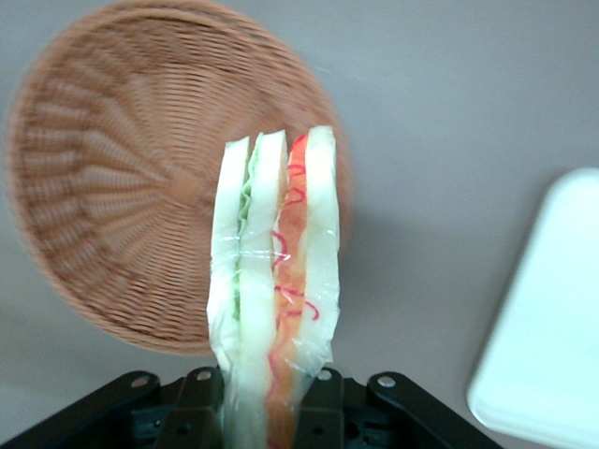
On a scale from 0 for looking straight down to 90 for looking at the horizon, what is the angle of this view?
13°
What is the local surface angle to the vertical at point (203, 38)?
28°
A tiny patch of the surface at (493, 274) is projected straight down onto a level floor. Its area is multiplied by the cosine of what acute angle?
0°
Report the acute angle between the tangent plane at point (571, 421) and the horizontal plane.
1°
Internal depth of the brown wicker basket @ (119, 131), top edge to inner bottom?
0.05 m
